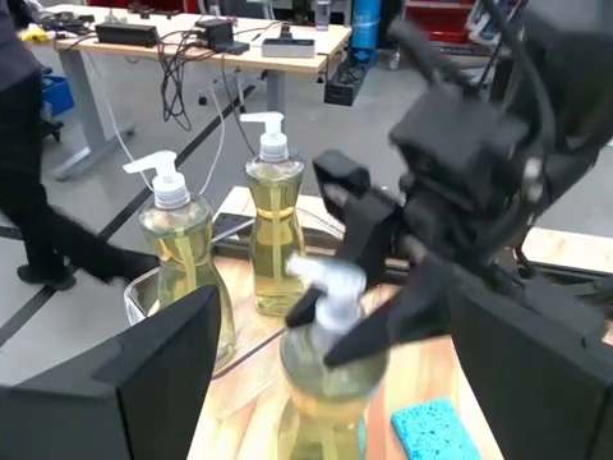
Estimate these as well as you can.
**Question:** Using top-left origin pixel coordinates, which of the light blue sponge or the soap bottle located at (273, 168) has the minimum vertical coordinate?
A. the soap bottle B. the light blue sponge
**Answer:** A. the soap bottle

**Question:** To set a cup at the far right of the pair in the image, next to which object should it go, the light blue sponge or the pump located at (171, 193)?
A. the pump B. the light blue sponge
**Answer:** B. the light blue sponge

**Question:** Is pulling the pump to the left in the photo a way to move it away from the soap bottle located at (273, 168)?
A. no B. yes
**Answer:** B. yes

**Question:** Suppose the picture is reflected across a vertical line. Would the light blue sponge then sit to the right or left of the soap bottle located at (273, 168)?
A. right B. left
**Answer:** B. left

